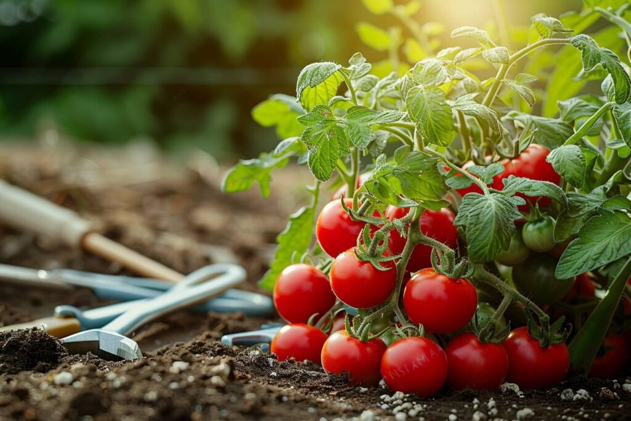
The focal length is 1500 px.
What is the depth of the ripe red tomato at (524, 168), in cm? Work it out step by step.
Endpoints: (501, 161), (559, 184)
Actual span ≈ 3.5 cm
Span in pixels = sqrt((559 - 501)^2 + (184 - 161)^2) = 62 px
Distance from the camera = focal length * actual span / span in pixels = 1500 * 3.5 / 62 = 84.7 cm
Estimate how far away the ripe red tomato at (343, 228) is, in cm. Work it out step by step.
Endpoints: (320, 211), (355, 245)
Actual span ≈ 2.7 cm
Span in pixels = sqrt((355 - 320)^2 + (245 - 211)^2) = 49 px
Distance from the camera = focal length * actual span / span in pixels = 1500 * 2.7 / 49 = 82.7 cm
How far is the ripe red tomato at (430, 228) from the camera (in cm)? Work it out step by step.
Endpoints: (389, 237), (457, 237)
Actual span ≈ 3.8 cm
Span in pixels = 457 - 389 = 68 px
Distance from the camera = focal length * actual span / span in pixels = 1500 * 3.8 / 68 = 83.8 cm
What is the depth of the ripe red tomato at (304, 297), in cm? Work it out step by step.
Endpoints: (273, 296), (335, 296)
Actual span ≈ 3.6 cm
Span in pixels = 335 - 273 = 62 px
Distance from the camera = focal length * actual span / span in pixels = 1500 * 3.6 / 62 = 87.1 cm
